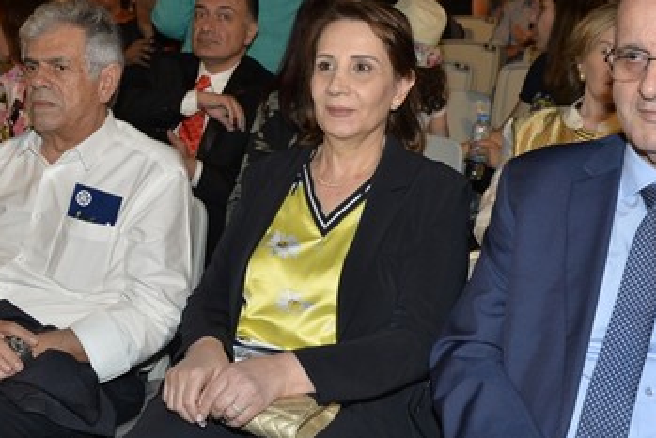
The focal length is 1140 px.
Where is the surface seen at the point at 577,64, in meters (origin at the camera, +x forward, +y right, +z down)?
(3.45, 0.73, -0.45)

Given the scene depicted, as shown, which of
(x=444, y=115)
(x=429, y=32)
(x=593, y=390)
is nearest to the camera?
(x=593, y=390)

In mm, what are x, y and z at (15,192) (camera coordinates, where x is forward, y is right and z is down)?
(2785, -777, -65)

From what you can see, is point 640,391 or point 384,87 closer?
point 640,391

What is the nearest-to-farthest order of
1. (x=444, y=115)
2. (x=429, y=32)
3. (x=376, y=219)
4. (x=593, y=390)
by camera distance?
(x=593, y=390) < (x=376, y=219) < (x=444, y=115) < (x=429, y=32)

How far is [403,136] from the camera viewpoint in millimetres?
2717

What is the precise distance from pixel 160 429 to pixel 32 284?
64 cm

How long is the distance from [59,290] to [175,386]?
0.59m

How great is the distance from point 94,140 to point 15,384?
671 mm

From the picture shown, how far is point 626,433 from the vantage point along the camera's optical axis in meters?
1.97

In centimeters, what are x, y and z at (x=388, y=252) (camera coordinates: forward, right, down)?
(237, 12, 7)

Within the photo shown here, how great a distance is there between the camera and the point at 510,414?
6.62 ft

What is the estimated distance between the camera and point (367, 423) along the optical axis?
230 centimetres

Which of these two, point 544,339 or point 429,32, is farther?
point 429,32

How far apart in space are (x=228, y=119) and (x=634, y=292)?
183 centimetres

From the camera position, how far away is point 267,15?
4.09 metres

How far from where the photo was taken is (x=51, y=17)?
2.78 metres

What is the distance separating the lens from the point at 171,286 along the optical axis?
8.76ft

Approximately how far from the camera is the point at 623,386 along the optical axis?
1973 mm

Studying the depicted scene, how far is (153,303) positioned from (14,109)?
5.47 feet

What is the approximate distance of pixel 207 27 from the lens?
12.5 feet

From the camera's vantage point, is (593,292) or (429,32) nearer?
(593,292)

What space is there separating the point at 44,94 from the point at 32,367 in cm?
70
